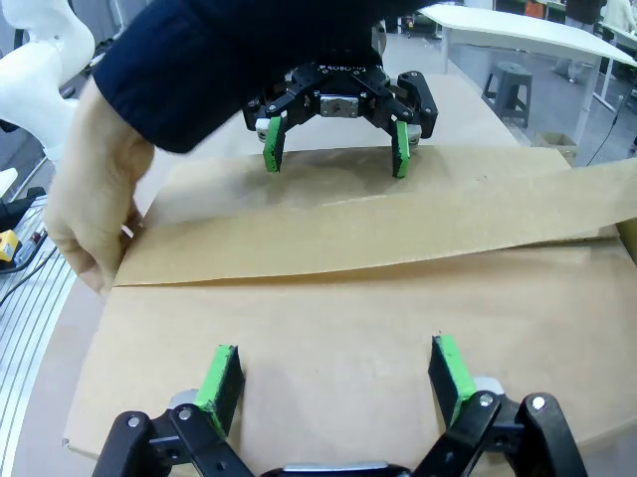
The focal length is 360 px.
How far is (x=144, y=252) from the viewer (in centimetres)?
21.7

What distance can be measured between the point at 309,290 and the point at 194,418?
0.106m

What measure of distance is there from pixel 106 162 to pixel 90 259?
0.278 ft

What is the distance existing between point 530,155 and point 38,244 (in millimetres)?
834

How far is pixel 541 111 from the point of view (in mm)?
2035

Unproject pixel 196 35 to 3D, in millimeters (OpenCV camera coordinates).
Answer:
(-60, -103, 148)

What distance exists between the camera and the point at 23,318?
0.488 m

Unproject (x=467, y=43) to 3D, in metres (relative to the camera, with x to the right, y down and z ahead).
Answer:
(0.541, -0.744, 1.100)

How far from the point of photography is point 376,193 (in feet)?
0.819

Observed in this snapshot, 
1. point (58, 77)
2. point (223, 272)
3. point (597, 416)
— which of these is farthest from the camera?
point (58, 77)

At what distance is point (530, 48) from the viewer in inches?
41.64

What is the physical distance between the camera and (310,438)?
5.34 inches

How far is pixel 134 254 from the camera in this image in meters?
0.217

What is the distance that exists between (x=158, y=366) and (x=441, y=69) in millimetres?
1544

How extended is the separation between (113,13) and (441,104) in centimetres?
504.8

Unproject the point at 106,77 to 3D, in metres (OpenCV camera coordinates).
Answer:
(-0.112, -0.089, 0.152)

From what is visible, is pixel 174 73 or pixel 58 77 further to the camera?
pixel 58 77

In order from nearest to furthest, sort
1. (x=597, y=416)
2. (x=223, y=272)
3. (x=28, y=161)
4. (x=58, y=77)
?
(x=597, y=416) < (x=223, y=272) < (x=58, y=77) < (x=28, y=161)

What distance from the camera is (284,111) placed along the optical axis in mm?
258

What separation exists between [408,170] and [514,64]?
2324 mm

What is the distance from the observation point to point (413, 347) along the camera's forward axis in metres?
0.162

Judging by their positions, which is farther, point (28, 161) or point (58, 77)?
point (28, 161)

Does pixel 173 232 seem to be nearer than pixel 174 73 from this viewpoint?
No
